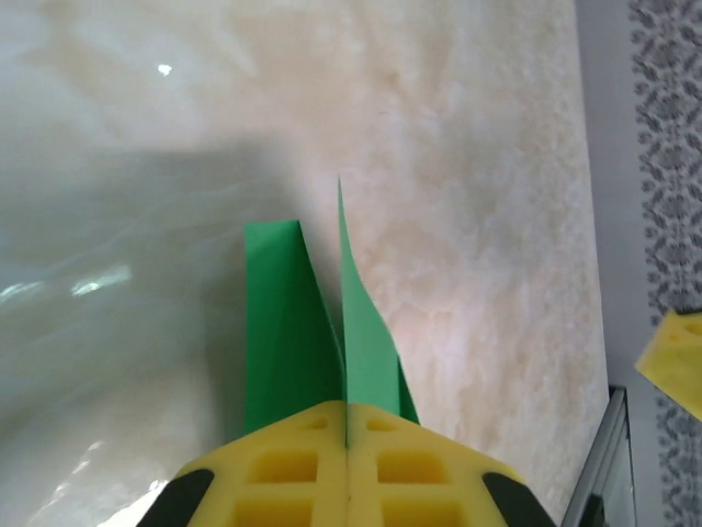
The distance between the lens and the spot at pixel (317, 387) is 14.8cm.
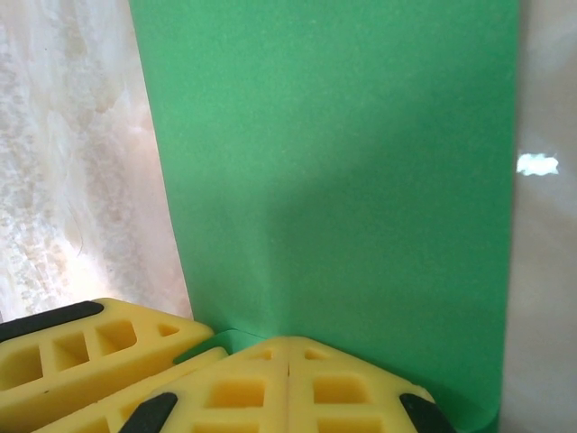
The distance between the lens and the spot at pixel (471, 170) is 5.4cm.
